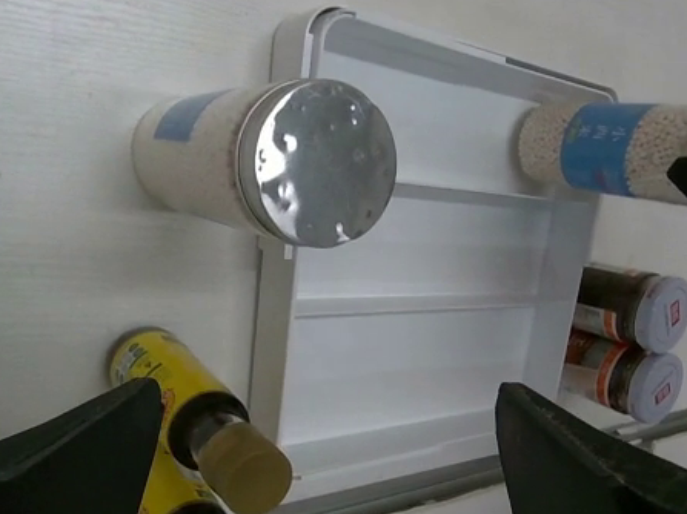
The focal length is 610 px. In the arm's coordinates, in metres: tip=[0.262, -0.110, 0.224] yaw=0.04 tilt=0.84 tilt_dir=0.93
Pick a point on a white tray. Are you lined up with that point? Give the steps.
White tray: at (269, 336)
Spot straight below the gripper: (108, 272)
Offset right in the picture ~ 0.083 m
Offset up in the picture ~ -0.044 m
Picture right, in the arm's axes = (cos(yaw), sin(yaw)) = (cos(0.04), sin(0.04)) = (0.999, 0.040)
Picture up, in the arm's axes = (-sin(yaw), cos(yaw)) = (-0.040, 0.999)
Move = offset right * picture right + offset up * picture up = 0.083 * (0.999, 0.040) + (-0.044) * (-0.040, 0.999) = (0.085, -0.041) m
New position = tip + move = (0.262, -0.110) + (0.085, -0.041) = (0.347, -0.151) m
Length of the move = sqrt(0.085**2 + (-0.041)**2) = 0.094 m
Lined up (within 0.02 m)? 0.094 >= 0.02, so no
